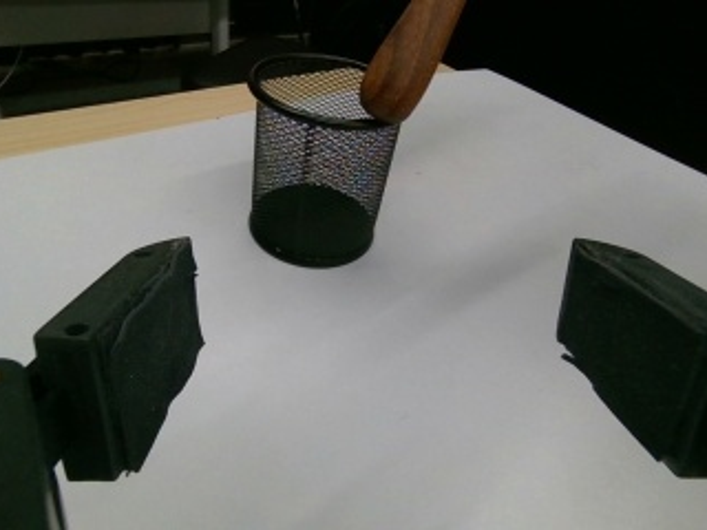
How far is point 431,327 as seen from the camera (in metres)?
0.275

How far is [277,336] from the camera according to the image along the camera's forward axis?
0.827ft

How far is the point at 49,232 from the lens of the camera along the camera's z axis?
0.280m

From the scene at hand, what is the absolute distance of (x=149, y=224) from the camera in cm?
30.1

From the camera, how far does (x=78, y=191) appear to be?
313 millimetres

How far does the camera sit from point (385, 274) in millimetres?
302

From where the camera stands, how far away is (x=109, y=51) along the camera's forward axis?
1970 millimetres

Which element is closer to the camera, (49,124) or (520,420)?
(520,420)

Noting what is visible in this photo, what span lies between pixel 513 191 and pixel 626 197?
0.367 ft

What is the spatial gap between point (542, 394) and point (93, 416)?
0.234 m

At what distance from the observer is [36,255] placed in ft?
0.872

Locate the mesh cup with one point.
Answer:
[321,166]

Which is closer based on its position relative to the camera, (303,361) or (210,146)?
(303,361)

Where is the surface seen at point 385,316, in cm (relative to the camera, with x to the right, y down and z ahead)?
(1.8, 3.0, 27.6)

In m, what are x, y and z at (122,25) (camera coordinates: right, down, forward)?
(-0.715, -0.743, 1.469)

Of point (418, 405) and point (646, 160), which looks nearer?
point (418, 405)

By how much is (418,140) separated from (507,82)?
237mm

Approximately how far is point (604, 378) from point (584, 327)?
1.0 centimetres
